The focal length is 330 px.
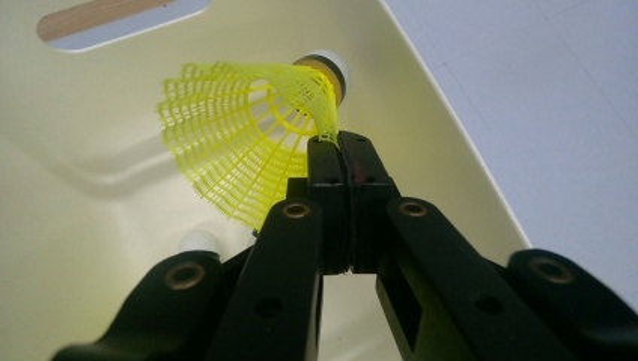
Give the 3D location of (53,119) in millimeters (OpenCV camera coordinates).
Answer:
(-154, -35, 187)

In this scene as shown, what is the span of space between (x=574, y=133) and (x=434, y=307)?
0.314m

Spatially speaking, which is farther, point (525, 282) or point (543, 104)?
point (543, 104)

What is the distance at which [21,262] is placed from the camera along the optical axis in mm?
167

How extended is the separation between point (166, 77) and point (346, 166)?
163 millimetres

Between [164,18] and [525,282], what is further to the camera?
[164,18]

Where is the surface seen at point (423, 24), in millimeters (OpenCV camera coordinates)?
(96, -144, 299)

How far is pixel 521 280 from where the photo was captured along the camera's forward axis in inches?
2.43

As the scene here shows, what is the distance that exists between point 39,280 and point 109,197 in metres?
0.070

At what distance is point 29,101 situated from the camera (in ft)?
0.560

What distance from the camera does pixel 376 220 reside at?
8.8 cm

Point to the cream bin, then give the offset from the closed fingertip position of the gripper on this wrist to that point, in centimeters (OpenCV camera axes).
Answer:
(68, 226), offset (-16.0, 3.3, 9.3)

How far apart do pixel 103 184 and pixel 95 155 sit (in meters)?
0.021

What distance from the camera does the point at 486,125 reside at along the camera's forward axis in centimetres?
28.0

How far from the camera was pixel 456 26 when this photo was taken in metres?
0.302

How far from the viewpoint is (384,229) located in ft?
0.268

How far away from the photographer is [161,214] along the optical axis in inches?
9.21

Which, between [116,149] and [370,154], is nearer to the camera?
[370,154]
